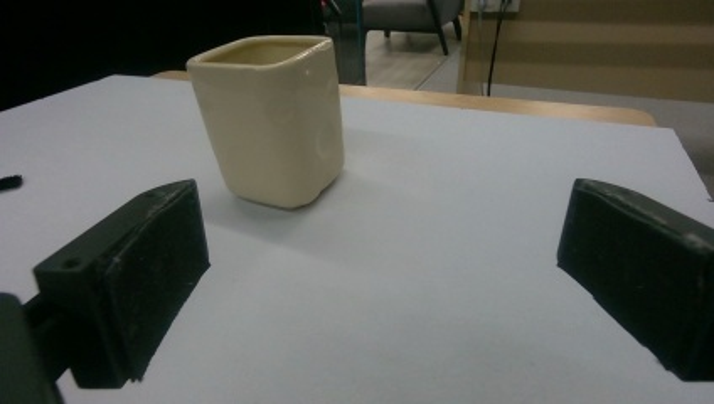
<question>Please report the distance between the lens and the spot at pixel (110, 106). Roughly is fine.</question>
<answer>About 50 centimetres from the camera.</answer>
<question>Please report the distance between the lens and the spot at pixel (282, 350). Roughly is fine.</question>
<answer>About 18 centimetres from the camera.</answer>
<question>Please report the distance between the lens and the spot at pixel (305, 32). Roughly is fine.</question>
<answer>About 152 centimetres from the camera.</answer>
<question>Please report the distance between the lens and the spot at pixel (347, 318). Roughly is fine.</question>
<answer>About 20 centimetres from the camera.</answer>
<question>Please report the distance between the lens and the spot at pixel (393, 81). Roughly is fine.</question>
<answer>About 267 centimetres from the camera.</answer>
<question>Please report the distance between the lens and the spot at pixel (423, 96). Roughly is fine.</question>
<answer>About 52 centimetres from the camera.</answer>
